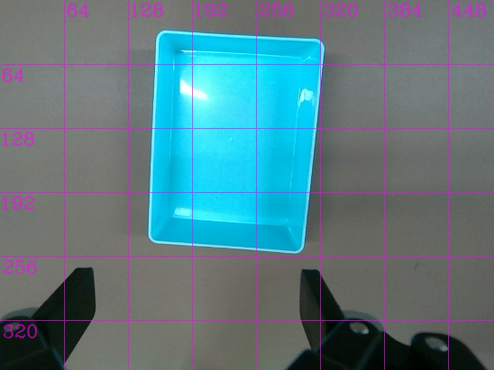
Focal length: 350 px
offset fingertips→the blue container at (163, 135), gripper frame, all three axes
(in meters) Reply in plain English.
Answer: Move 0.082 m to the left, 0.063 m up and 0.418 m forward.
